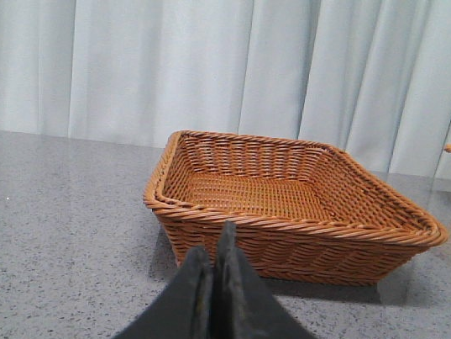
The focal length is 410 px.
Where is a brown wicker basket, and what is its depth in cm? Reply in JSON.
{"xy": [284, 206], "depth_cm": 50.6}
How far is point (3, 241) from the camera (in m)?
0.363
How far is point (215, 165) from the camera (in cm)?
61.2
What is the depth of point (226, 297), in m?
0.095
